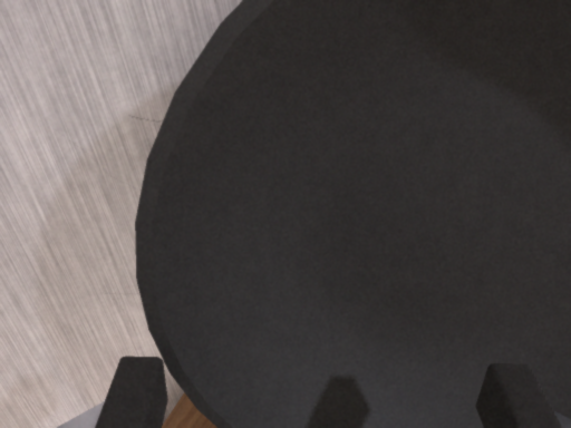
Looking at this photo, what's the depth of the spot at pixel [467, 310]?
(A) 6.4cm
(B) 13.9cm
(B) 13.9cm
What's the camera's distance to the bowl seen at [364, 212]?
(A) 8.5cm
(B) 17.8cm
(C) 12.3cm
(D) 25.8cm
(C) 12.3cm
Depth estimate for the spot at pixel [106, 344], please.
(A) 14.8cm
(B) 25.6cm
(A) 14.8cm
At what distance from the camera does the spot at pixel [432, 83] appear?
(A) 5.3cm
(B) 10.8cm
(B) 10.8cm
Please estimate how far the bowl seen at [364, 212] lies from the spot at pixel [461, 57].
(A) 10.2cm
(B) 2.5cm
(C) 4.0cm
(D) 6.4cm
(C) 4.0cm
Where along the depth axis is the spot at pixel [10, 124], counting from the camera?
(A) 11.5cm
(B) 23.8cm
(A) 11.5cm
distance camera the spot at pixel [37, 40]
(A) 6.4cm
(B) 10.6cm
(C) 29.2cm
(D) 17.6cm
(B) 10.6cm
